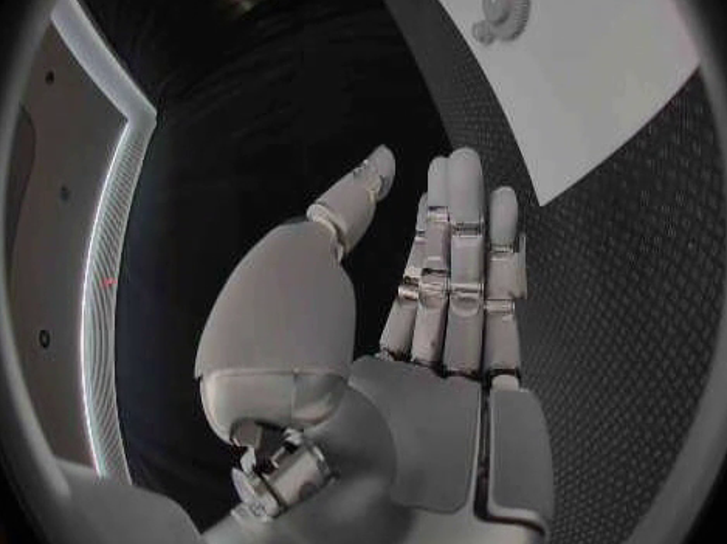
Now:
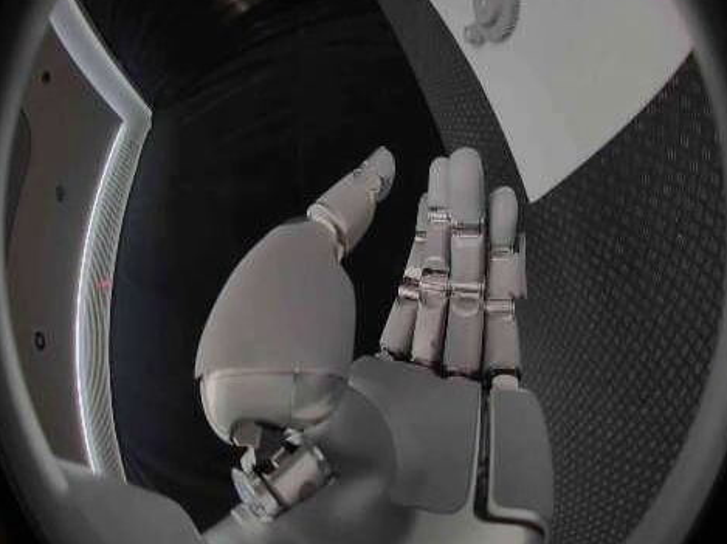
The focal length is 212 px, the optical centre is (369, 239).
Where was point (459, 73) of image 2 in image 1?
[467, 71]
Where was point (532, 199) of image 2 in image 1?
[542, 201]
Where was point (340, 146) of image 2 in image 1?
[344, 145]
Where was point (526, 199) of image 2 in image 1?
[536, 201]
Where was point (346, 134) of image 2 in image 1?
[350, 132]
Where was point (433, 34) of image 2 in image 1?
[439, 32]
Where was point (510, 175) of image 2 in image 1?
[520, 176]
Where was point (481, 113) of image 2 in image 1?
[489, 113]
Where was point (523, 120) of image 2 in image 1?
[533, 120]
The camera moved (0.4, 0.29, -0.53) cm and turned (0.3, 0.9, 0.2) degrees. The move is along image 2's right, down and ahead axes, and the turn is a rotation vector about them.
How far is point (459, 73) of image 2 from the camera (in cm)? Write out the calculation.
Match in image 1: (467, 71)
Lens distortion: too large to triangulate
Depth ≈ 23.8 cm
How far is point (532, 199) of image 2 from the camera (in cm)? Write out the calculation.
Match in image 1: (542, 201)
Lens distortion: too large to triangulate
Depth ≈ 17.2 cm
